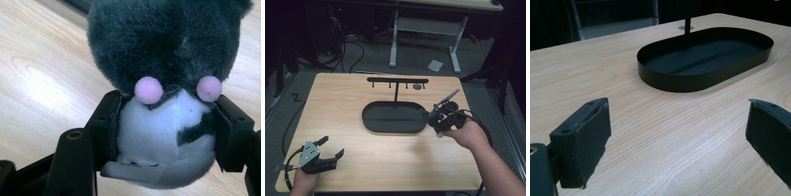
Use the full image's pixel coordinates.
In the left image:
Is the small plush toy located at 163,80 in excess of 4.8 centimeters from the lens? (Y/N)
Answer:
Y
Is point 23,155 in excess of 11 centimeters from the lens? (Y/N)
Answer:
Y
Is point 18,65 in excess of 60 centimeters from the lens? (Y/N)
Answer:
N
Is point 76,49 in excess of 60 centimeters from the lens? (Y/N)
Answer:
N
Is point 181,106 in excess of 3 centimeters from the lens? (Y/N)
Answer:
Y
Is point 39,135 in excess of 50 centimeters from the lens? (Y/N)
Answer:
N
